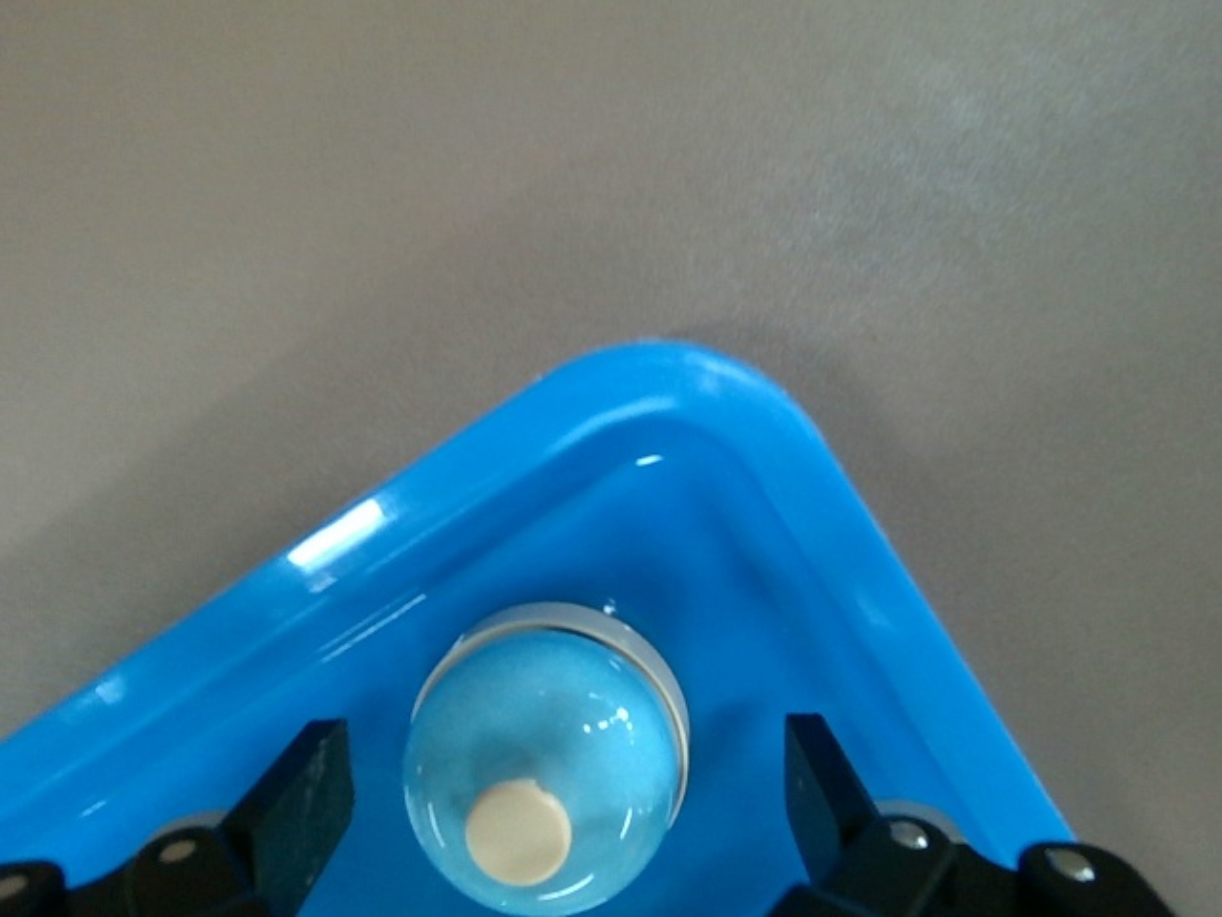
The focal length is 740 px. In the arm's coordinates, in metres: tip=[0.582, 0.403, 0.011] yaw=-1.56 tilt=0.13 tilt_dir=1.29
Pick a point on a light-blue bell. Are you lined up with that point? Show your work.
Light-blue bell: at (548, 765)
Where the gripper would land: (566, 730)
Gap right in the image ~ 0.000 m
Gap up in the image ~ 0.004 m
Image right, in the arm's axes = (cos(yaw), sin(yaw)) = (cos(-1.56), sin(-1.56)) = (0.011, -1.000)
Image up, in the arm's axes = (-sin(yaw), cos(yaw)) = (1.000, 0.011)
Move = gap right * image right + gap up * image up = 0.000 * (0.011, -1.000) + 0.004 * (1.000, 0.011) = (0.004, 0.000) m
New position = tip + move = (0.582, 0.403) + (0.004, 0.000) = (0.586, 0.403) m
Length of the move = sqrt(0.004**2 + 0.000**2) = 0.004 m
Lined up (within 0.02 m)? 0.004 < 0.02, so yes
